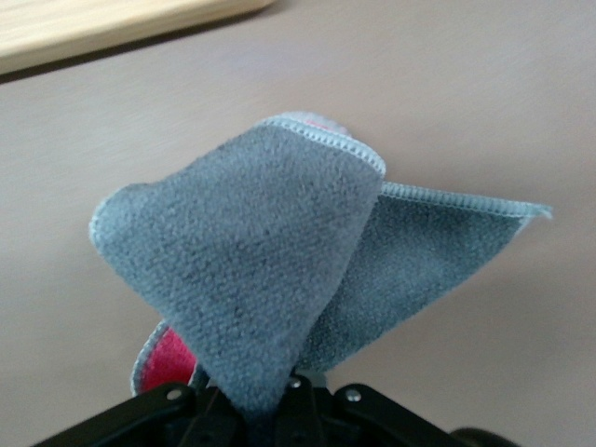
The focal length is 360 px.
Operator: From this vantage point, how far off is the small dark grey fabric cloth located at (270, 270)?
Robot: 11.6 cm
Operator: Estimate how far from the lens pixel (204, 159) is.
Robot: 13.8 cm
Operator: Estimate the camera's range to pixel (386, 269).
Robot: 14.8 cm
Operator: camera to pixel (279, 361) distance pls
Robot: 11.0 cm
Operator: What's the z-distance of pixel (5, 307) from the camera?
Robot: 16.0 cm
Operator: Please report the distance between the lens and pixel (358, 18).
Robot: 14.4 cm
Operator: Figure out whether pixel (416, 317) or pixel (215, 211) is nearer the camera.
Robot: Pixel (215, 211)
